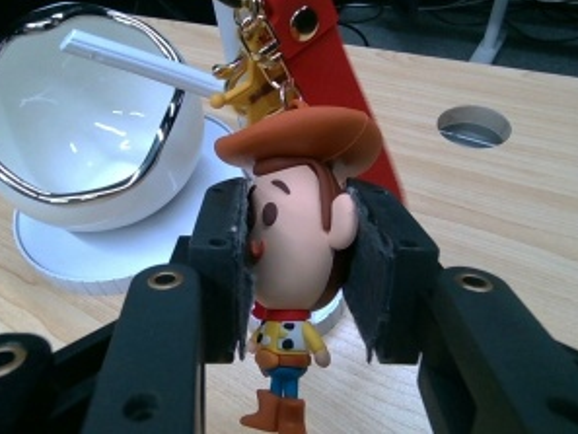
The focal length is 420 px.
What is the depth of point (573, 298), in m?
0.21
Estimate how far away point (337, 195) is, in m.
0.09
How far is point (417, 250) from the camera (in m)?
0.07
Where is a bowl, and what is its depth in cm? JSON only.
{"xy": [84, 133], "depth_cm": 29.4}
